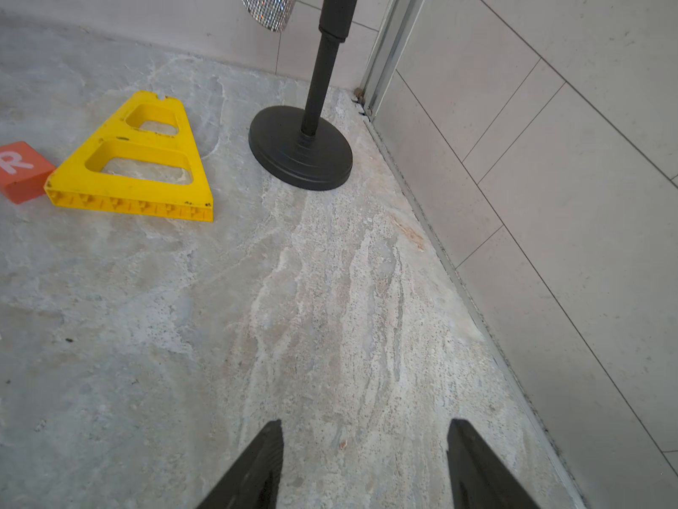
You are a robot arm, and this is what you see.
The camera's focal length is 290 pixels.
Check whether the end effector's approach axis comes within 2 inches of the microphone stand at (300,150).
Nope.
Up or down, in the image from the gripper's camera, to point the fingers at the yellow triangular block at (135,163)?
From the wrist cam's viewpoint, getting the tool on the yellow triangular block at (135,163) means going up.
does the gripper need to shift right to line up with the yellow triangular block at (135,163)
Nope.
i need the depth for the yellow triangular block at (135,163)
The z-distance from the camera to the yellow triangular block at (135,163) is 9.7 inches.
